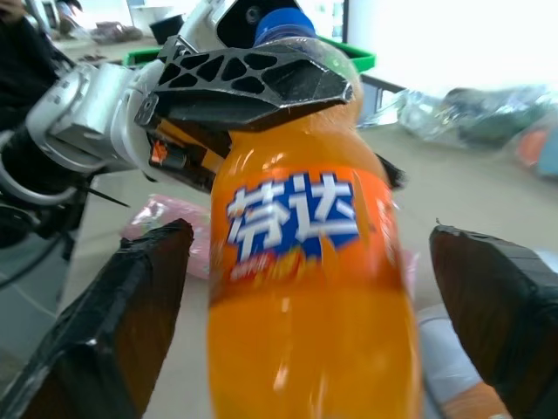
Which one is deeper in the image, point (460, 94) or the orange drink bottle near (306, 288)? Point (460, 94).
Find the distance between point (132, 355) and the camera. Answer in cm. 6 centimetres.
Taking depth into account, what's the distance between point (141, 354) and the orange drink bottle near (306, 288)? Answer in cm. 4 centimetres.
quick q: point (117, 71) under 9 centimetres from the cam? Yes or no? No.
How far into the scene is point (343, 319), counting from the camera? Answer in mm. 74 millimetres.
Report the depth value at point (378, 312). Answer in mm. 79 millimetres.
